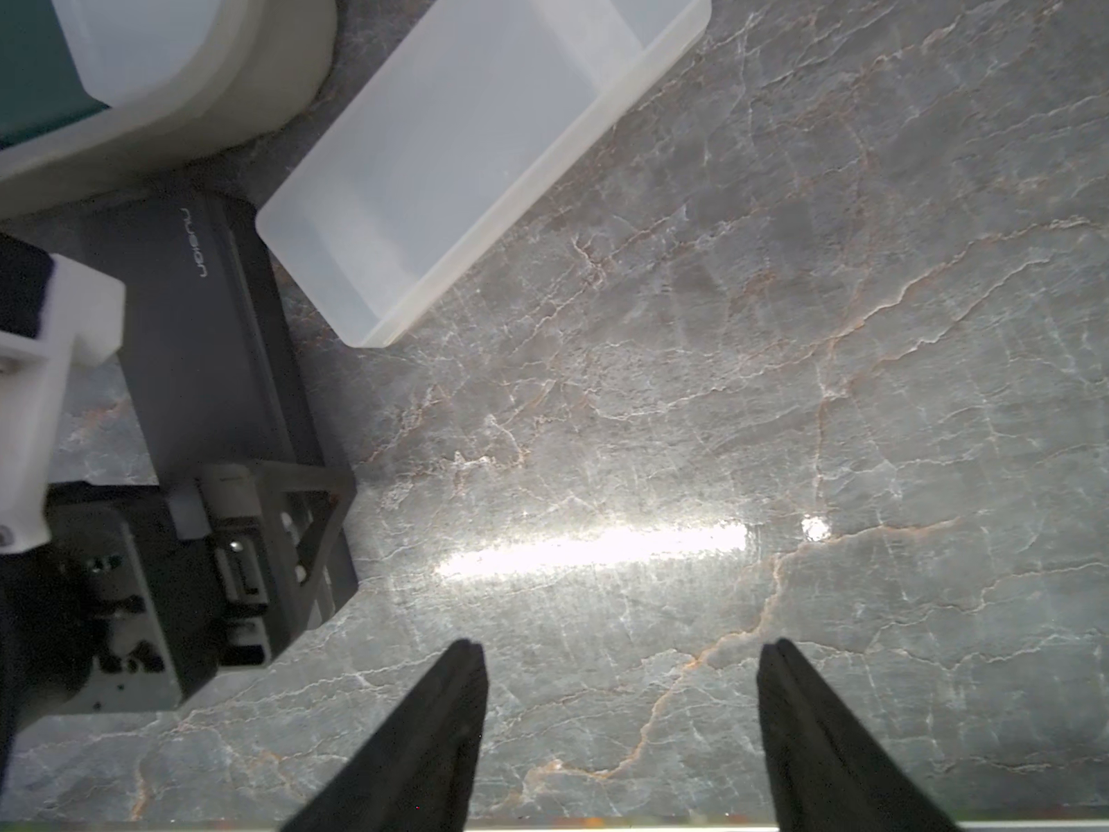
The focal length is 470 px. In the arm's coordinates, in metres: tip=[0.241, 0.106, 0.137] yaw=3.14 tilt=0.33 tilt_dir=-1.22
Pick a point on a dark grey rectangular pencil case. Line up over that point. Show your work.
Dark grey rectangular pencil case: pixel (220, 338)
Going straight down, the gripper lands at: (648, 477)
Offset right in the image: about -0.187 m
Offset up in the image: about 0.059 m
Image right, in the arm's axes = (cos(yaw), sin(yaw)) = (cos(3.14), sin(3.14)) = (-1.000, 0.002)
Image up, in the arm's axes = (-sin(yaw), cos(yaw)) = (-0.002, -1.000)
Move = offset right * image right + offset up * image up = -0.187 * (-1.000, 0.002) + 0.059 * (-0.002, -1.000) = (0.187, -0.059) m
New position = tip + move = (0.241, 0.106) + (0.187, -0.059) = (0.428, 0.047) m
Distance to move = sqrt(0.187^2 + (-0.059)^2) = 0.196 m
Lined up already (within 0.02 m)? 0.196 >= 0.02, so no
